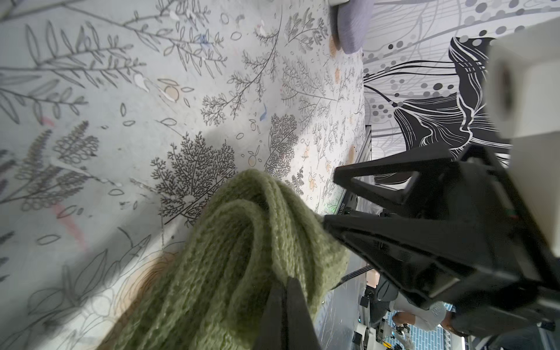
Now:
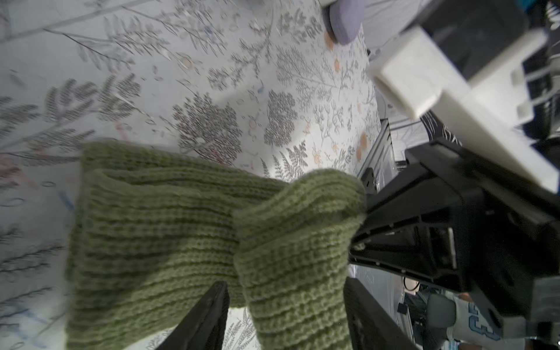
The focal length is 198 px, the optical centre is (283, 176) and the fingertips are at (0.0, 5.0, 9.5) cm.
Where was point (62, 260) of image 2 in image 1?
out of view
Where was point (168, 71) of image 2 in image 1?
[144, 109]
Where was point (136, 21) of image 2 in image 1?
[91, 31]
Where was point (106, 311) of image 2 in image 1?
out of view
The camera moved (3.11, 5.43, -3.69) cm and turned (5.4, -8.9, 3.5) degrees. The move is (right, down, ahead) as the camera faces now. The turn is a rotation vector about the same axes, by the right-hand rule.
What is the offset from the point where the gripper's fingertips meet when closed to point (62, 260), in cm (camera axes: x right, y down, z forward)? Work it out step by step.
Match in image 1: out of view, so can't triangulate
Estimated depth ≈ 10.5 cm
Right of the camera ≈ -11.8 cm
Down from the camera ≈ 4.2 cm
Offset = (right, down, depth) − fingertips = (-11.8, 4.2, 10.5) − (0.0, 5.0, 9.5) = (-11.8, -0.8, 1.0) cm
If I closed now, would that point be between the fingertips? no
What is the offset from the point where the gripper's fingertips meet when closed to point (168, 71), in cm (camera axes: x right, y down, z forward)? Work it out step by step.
Match in image 1: (144, 109)
Lens distortion: small
Corrected for the turn = (144, 109) rotated by (-5.4, 8.9, -3.5) degrees = (186, 141)
Parallax in y = 141 − 71 = 70 px
Pixels from centre = 141 − 176 = -35 px
Depth = (focal length × move down − pixels from centre × move ahead) ÷ parallax = (198 × 5.43 − (-35) × (-3.69)) ÷ 70 = (1075.14 − 129.15) ÷ 70 = 945.99 ÷ 70 = 13.5 cm
Right of the camera ≈ -7.8 cm
Down from the camera ≈ -6.8 cm
Offset = (right, down, depth) − fingertips = (-7.8, -6.8, 13.5) − (0.0, 5.0, 9.5) = (-7.8, -11.8, 4.0) cm
If I closed now, would that point be between the fingertips? no
